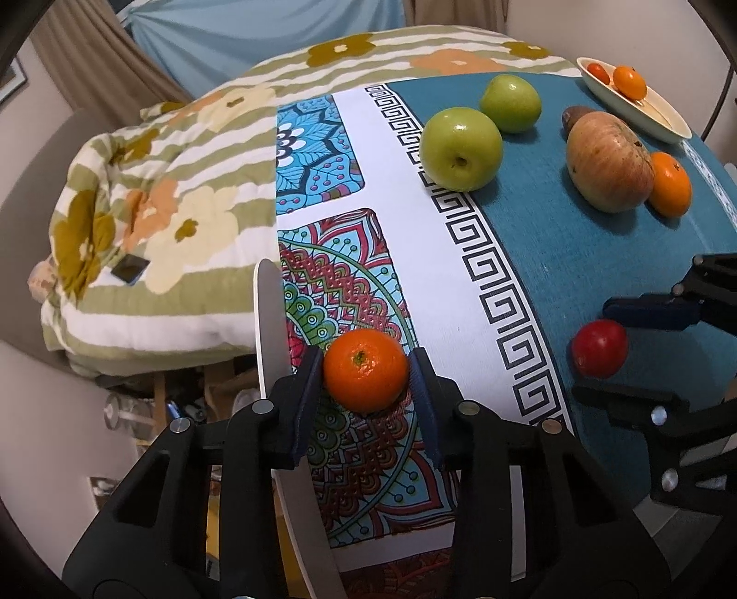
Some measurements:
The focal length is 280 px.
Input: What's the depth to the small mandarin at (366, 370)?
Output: 10.4 cm
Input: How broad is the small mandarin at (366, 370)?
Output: 3.6 cm
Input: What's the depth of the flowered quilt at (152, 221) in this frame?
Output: 54.9 cm
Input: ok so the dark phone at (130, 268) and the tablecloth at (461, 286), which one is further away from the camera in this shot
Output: The dark phone
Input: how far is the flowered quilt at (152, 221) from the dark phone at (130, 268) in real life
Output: 14.1 cm
